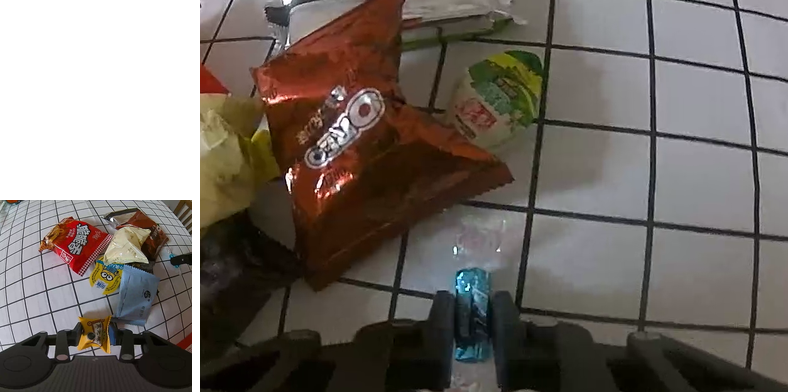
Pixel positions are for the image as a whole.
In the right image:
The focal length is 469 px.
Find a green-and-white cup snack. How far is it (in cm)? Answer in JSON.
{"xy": [498, 101], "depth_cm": 17.9}
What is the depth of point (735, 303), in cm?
15.9
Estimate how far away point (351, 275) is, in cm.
18.2
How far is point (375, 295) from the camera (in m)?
0.18
